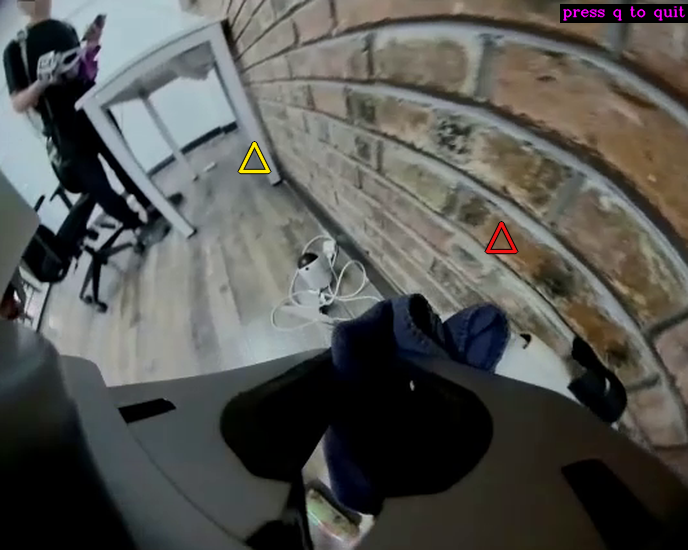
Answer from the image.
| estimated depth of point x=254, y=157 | 118.1 centimeters |
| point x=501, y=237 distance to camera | 13.9 centimeters |
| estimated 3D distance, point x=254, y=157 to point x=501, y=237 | 152.7 centimeters |
